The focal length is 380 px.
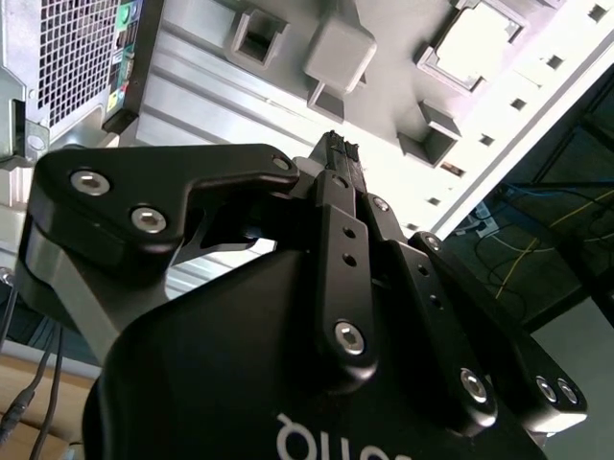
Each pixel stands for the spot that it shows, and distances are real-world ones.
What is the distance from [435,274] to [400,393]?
0.131 ft

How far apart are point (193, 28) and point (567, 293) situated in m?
1.834

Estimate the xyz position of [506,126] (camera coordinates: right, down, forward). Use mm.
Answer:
(186, -94, 348)

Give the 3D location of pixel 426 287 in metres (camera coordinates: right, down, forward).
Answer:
(0.031, 0.015, 0.096)

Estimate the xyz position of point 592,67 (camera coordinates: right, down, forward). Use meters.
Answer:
(0.237, -0.133, 0.310)

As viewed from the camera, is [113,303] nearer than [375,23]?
Yes

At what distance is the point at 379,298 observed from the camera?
9.9 cm

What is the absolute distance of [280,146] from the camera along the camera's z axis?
1.223 ft

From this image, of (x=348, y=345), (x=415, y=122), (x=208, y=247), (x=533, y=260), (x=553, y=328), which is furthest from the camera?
(x=553, y=328)

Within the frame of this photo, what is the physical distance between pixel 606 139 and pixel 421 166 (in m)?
1.047

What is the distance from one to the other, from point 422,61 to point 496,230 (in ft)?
4.233

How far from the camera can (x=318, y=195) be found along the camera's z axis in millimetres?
116

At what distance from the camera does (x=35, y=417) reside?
1063mm

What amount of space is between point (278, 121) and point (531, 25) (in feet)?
0.710

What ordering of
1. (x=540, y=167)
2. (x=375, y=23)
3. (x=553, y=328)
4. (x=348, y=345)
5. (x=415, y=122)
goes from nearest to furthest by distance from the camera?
(x=348, y=345), (x=375, y=23), (x=415, y=122), (x=540, y=167), (x=553, y=328)

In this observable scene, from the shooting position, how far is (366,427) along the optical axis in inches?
2.59

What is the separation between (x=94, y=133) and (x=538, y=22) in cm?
35.6

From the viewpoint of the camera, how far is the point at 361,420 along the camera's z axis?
66 mm

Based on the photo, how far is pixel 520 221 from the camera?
1.349 m

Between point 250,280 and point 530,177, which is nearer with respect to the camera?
point 250,280

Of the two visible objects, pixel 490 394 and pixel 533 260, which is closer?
pixel 490 394

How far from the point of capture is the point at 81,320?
0.074m

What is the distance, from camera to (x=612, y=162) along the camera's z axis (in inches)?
47.42
